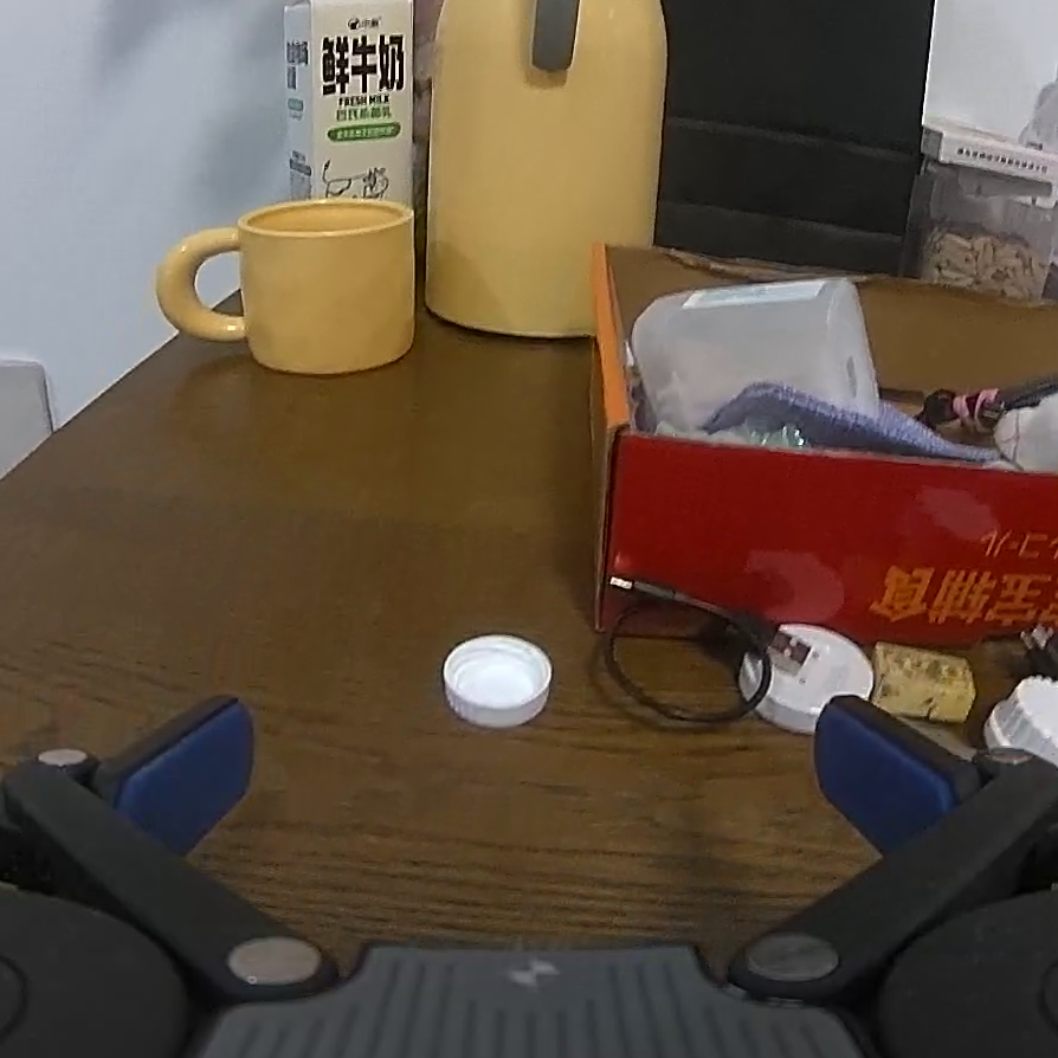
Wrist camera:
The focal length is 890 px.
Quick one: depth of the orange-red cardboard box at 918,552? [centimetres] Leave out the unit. 25.0
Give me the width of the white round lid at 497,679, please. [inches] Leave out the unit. 1.2
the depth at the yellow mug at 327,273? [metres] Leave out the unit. 0.424
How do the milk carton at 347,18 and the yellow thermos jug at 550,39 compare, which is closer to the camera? yellow thermos jug
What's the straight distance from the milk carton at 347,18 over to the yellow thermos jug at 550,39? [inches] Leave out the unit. 7.1
